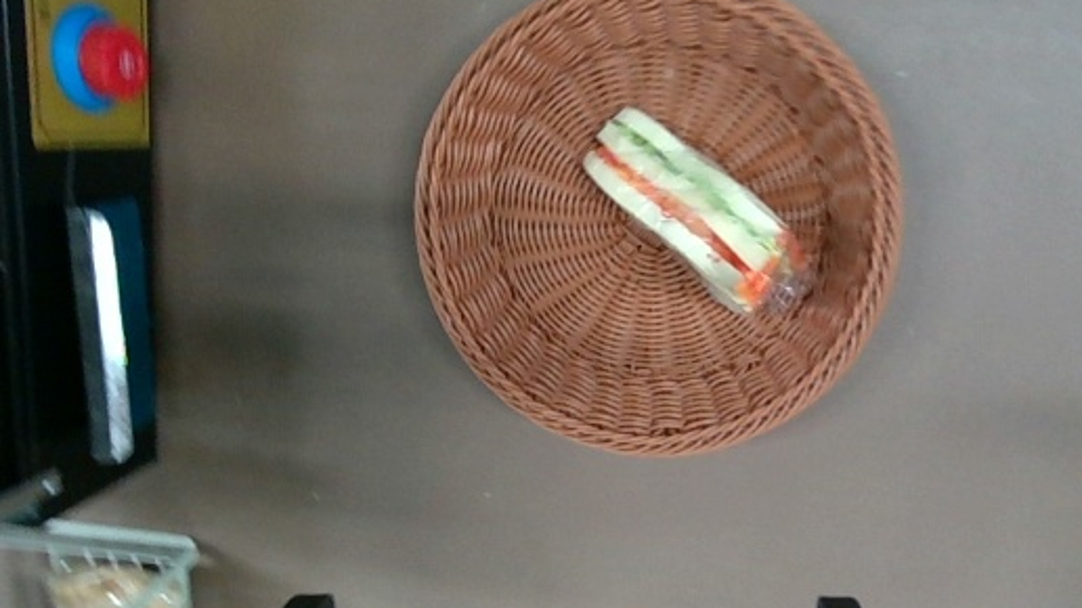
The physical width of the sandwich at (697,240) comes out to 5.1 centimeters.
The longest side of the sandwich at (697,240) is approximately 16.6 centimeters.
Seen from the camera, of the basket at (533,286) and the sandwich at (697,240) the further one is the basket.
